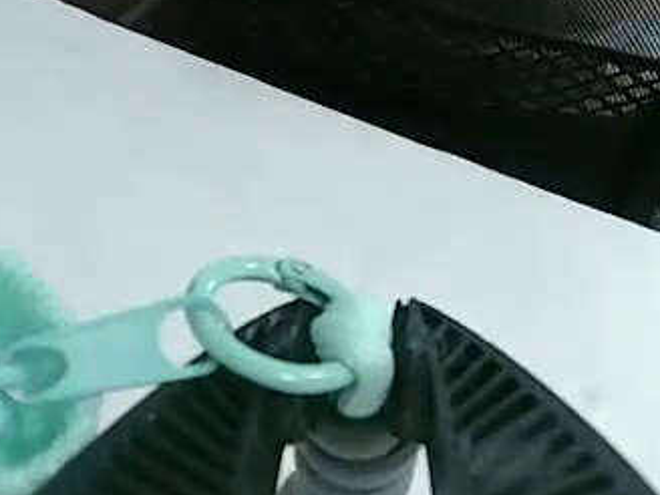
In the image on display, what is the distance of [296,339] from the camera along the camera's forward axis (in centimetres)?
12.9

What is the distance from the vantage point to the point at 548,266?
1.249 feet

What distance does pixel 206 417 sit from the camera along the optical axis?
108 mm

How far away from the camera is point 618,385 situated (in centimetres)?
34.3

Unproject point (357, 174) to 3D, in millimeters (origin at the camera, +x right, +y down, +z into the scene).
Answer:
(12, -32, 399)

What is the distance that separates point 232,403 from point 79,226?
0.831 ft

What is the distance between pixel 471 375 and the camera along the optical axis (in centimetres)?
11.6

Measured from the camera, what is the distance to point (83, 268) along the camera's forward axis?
33.5 cm

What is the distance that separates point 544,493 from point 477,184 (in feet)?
1.066

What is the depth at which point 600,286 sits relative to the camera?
1.239 ft

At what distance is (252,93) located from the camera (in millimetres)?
424

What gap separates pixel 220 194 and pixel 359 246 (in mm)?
61

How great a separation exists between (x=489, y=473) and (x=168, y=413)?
0.037 meters

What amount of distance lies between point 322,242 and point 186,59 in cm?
12.7

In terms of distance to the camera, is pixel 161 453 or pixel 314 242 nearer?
pixel 161 453

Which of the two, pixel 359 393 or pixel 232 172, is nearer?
pixel 359 393

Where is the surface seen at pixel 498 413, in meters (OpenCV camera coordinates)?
(0.020, 0.020, 0.108)

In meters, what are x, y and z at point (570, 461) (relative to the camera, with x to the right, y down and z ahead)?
(0.026, 0.023, 0.098)

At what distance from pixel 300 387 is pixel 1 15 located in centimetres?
36.6

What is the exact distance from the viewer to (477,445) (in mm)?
102
